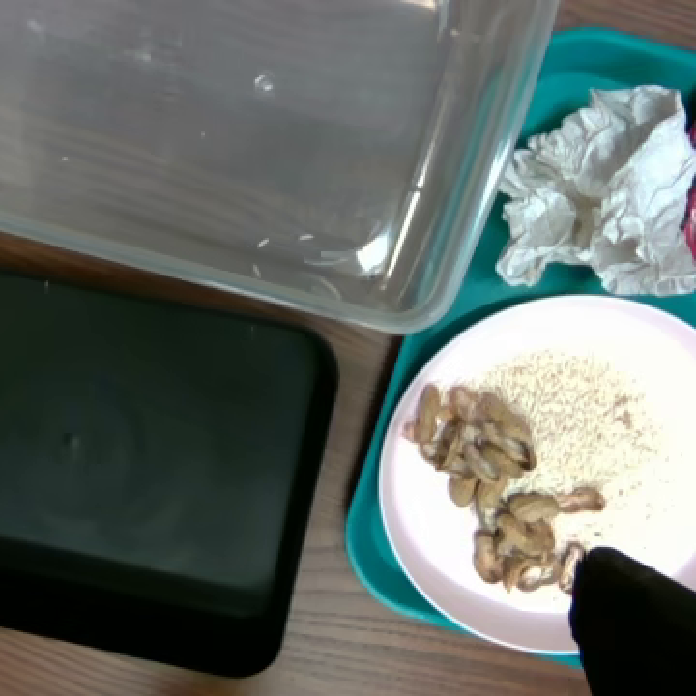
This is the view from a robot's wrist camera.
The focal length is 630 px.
(1) On the image's horizontal axis, does the black tray near <62, 432> fall left or right of the plate near <611, 329>?
Solution: left
(2) Can you tell me whether moving the gripper 10 cm forward would bring its fingertips beyond the black tray near <62, 432>? Reply YES or NO.
Solution: NO.
